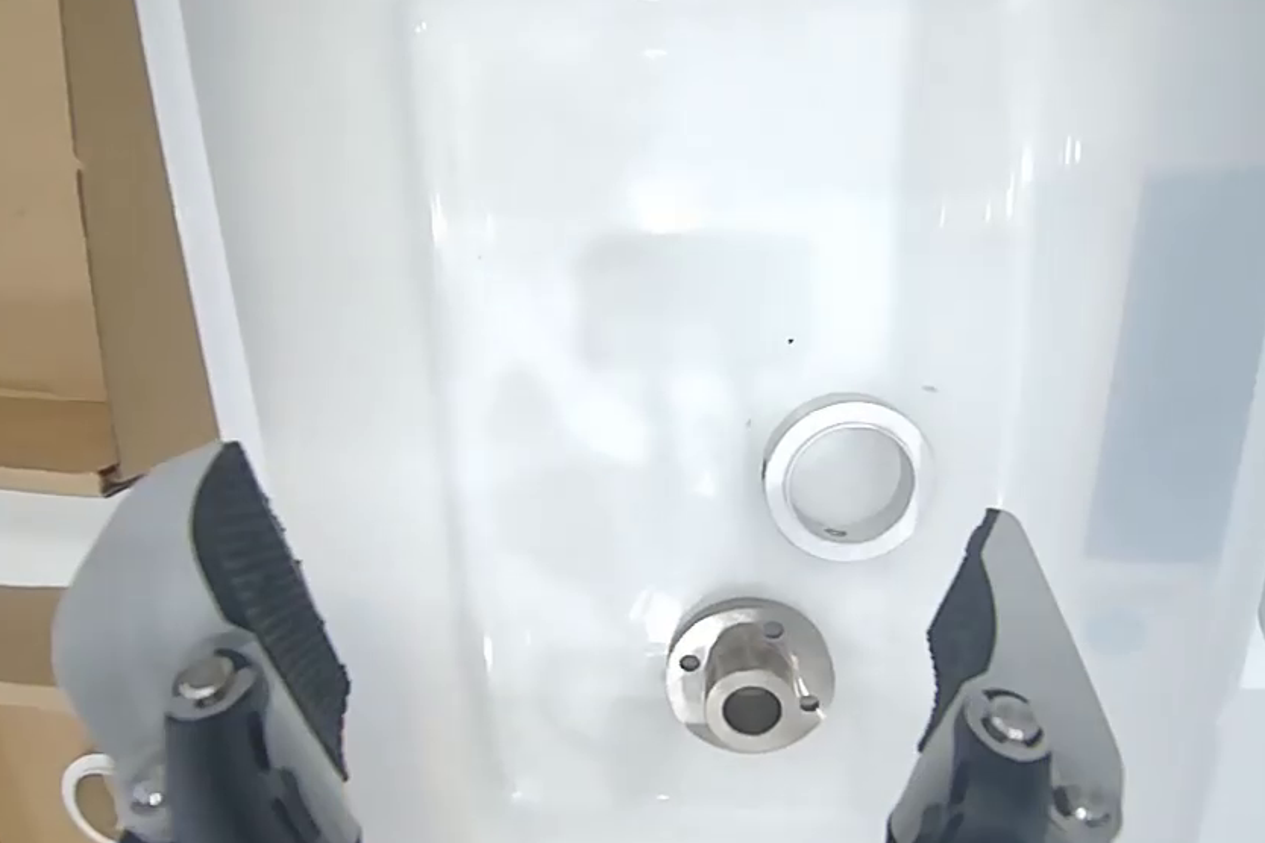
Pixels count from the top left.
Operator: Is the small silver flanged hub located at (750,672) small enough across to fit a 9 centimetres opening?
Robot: yes
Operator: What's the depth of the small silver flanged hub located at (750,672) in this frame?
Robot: 223 millimetres
